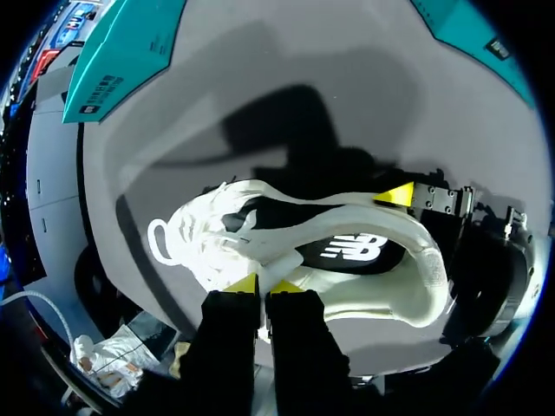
Q: What's the z-distance of the dark insole @ column 351, row 250 from the camera (cm)? Digits only.
A: 14.8
Q: If you measured straight from point column 127, row 198 to the dark insole @ column 351, row 250 with a ruler, what would you get (cm)? Digits only.
A: 42.4
Q: Is it point column 318, row 123 or point column 127, row 198 that's closer to the camera?
A: point column 318, row 123
Q: What distance separates point column 380, row 160 from the camera (cm)? Digits only.
A: 15.8
Q: Tell me the distance from the viewpoint to point column 372, row 139. I need it in cm. Digits only.
A: 15.5
Q: which is nearer, point column 253, row 299 or point column 339, row 111
A: point column 253, row 299
Q: Depth of point column 298, row 145 from the viewer (cm)? Digits only.
A: 18.2
